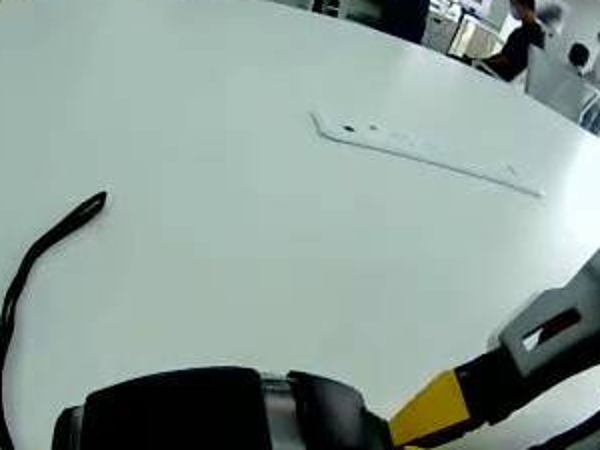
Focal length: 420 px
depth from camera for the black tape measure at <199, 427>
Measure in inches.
2.7 inches

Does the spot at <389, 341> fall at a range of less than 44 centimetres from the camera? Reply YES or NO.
YES

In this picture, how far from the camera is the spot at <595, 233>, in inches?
18.4 inches

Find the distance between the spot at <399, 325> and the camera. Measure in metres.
0.224 metres

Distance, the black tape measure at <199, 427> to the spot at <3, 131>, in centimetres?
28.4 centimetres

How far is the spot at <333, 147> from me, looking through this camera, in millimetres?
359 millimetres

